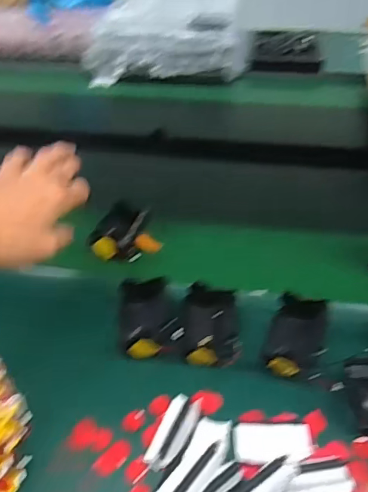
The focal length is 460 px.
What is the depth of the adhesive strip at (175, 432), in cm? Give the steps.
Edges: (190, 398), (153, 470)
Actual size ≈ 6.6 cm
Size in pixels = √((190 − 153)² + (470 − 398)²) = 81 px
Distance = focal length × actual size / size in pixels = 460 × 6.6 / 81 = 37.5 cm
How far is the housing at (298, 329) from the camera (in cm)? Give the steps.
Edges: (288, 291), (288, 378)
Actual size ≈ 7.9 cm
Size in pixels = 378 − 291 = 87 px
Distance = focal length × actual size / size in pixels = 460 × 7.9 / 87 = 41.8 cm
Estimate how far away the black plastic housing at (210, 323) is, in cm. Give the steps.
Edges: (202, 283), (202, 366)
Actual size ≈ 7.9 cm
Size in pixels = 366 − 283 = 83 px
Distance = focal length × actual size / size in pixels = 460 × 7.9 / 83 = 43.8 cm
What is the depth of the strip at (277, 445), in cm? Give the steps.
Edges: (232, 443), (313, 443)
Actual size ≈ 6.5 cm
Size in pixels = 313 − 232 = 81 px
Distance = focal length × actual size / size in pixels = 460 × 6.5 / 81 = 36.9 cm
